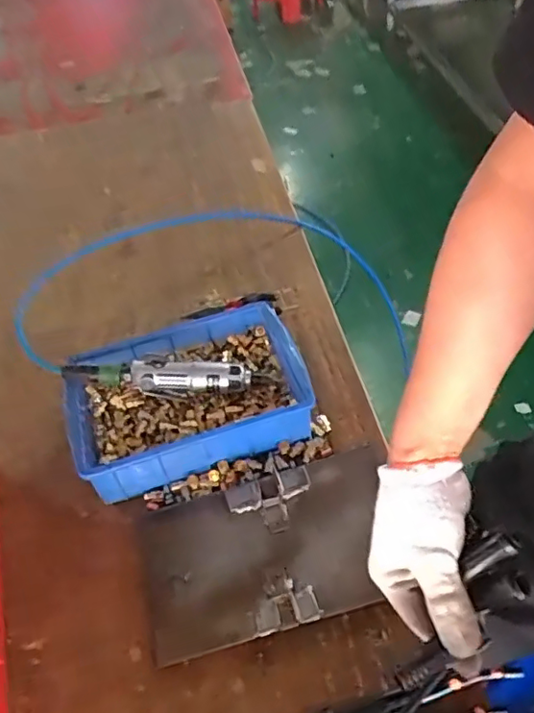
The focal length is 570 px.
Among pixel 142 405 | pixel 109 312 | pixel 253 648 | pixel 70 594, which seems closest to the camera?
pixel 253 648

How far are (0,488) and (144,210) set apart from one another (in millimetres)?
719

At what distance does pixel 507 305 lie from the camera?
1.425 feet

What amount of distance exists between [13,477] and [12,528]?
80mm

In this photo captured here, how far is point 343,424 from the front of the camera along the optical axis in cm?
75.4

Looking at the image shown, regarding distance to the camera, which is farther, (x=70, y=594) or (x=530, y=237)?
(x=70, y=594)

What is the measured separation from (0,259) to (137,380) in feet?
2.468

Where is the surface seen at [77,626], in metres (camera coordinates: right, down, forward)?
(-0.203, 0.288, 0.611)

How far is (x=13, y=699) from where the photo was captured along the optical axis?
56.6 centimetres

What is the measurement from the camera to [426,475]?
435mm

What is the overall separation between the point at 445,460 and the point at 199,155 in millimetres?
1053

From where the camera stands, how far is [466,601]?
1.321ft

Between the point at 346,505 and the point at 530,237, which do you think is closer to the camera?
the point at 530,237

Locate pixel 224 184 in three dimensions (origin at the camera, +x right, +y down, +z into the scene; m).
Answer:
(-0.098, -0.396, 1.312)

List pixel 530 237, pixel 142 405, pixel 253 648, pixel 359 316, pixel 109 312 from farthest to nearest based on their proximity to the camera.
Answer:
pixel 359 316, pixel 109 312, pixel 142 405, pixel 253 648, pixel 530 237

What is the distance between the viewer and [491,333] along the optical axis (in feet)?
1.447

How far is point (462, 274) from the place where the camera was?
0.431 m

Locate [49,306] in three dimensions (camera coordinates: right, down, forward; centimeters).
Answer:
(-38.2, -8.9, 100.4)

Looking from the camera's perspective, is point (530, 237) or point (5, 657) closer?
point (530, 237)

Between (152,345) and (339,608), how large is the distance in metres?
0.419

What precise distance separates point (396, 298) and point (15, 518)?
1562mm

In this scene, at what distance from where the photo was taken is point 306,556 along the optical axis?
2.039ft

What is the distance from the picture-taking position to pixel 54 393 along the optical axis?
2.765 ft
